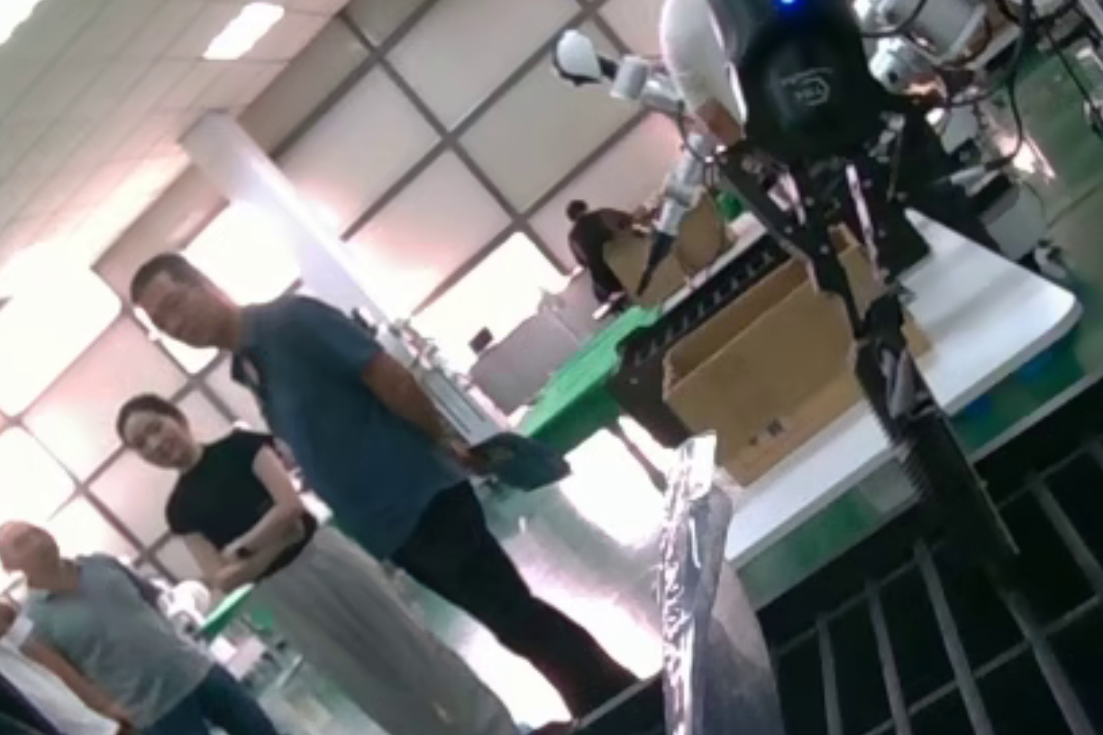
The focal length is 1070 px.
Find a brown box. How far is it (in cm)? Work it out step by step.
Position in the image: (761, 376)
Endpoints: (694, 428), (845, 315)
Apparent size = √((845 − 694)² + (428 − 315)²) = 189 px
Real size ≈ 23.0 cm
Depth = focal length × real size ÷ apparent size = 1070 × 23.0 ÷ 189 = 130.2 cm
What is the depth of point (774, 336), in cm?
129.1
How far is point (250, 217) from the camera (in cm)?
663.0
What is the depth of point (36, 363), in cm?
641.4
